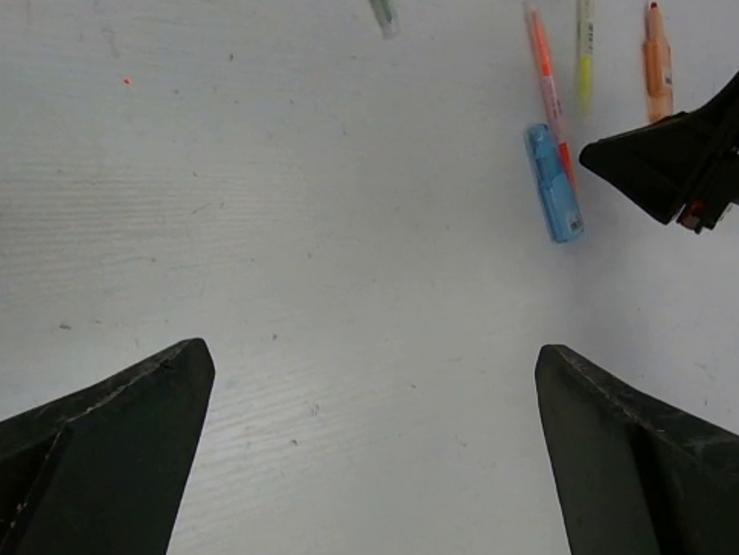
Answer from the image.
[request] Is the camera more than 20 cm away from pixel (84, 426)?
[reply] No.
[request] In terms of depth, which comes first from the camera: pixel (249, 230) or pixel (203, 412)?
[reply] Pixel (203, 412).
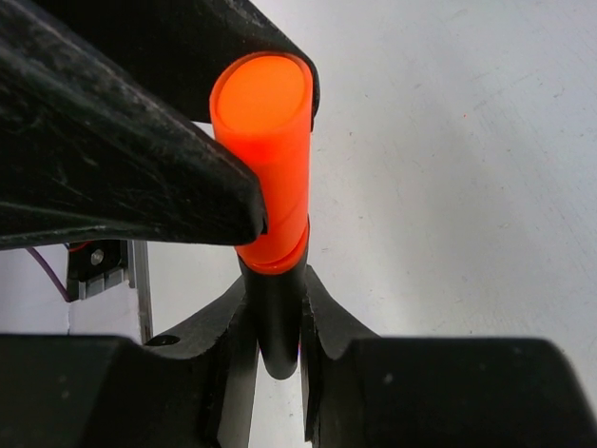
[request] Is the camera more than 20 cm away from pixel (408, 313)?
[reply] Yes.
[request] In terms of depth, which comes first from the camera: pixel (442, 46) or pixel (280, 236)?
[reply] Pixel (280, 236).
